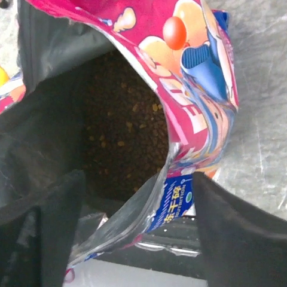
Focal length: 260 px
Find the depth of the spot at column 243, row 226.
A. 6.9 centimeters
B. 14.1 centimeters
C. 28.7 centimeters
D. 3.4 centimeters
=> A.
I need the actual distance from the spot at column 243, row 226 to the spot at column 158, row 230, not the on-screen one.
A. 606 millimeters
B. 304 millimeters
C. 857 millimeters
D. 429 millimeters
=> D.
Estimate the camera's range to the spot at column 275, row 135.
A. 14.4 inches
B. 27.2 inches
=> A.
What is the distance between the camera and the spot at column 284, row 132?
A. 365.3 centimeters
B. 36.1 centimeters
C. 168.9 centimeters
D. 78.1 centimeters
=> B.
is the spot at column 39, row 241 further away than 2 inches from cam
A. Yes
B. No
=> A.
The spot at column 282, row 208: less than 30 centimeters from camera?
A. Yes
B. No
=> B.
